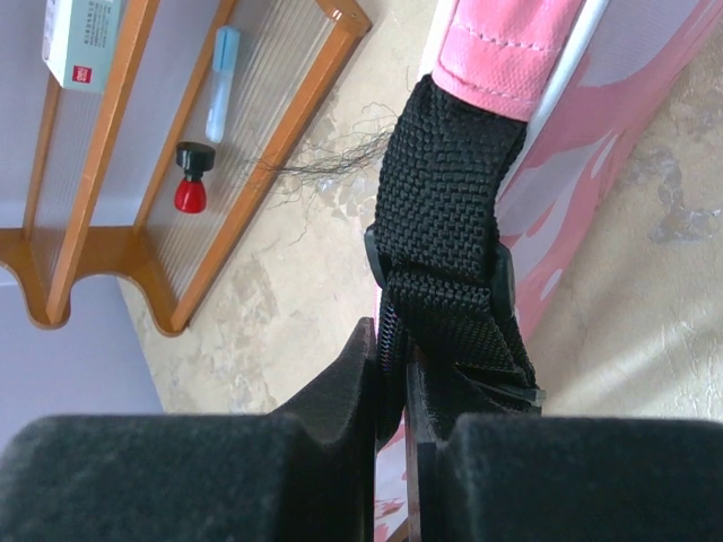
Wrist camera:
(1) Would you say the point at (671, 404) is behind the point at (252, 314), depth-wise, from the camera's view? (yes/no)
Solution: No
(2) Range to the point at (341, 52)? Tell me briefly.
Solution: The depth is 40.7cm.
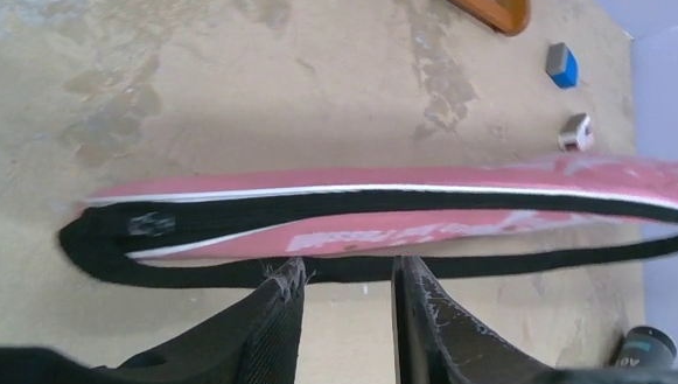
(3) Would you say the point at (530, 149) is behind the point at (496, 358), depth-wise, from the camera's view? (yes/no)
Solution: Yes
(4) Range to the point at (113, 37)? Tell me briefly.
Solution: The depth is 28.1cm.
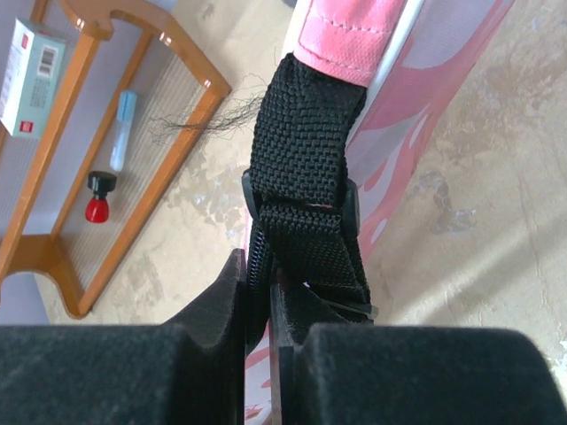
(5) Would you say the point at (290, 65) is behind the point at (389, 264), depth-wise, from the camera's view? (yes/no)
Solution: No
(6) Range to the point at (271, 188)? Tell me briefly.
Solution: The depth is 9.5cm.
